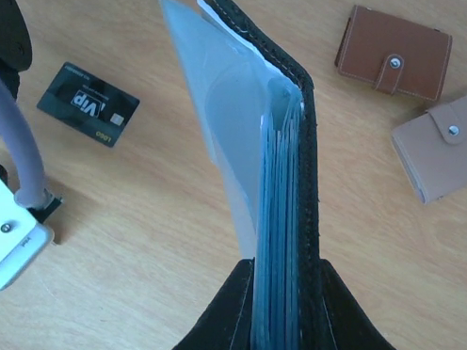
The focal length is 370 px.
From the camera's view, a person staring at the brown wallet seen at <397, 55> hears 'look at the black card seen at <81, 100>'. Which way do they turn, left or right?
Left.
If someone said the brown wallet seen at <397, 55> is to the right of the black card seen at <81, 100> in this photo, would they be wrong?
No.
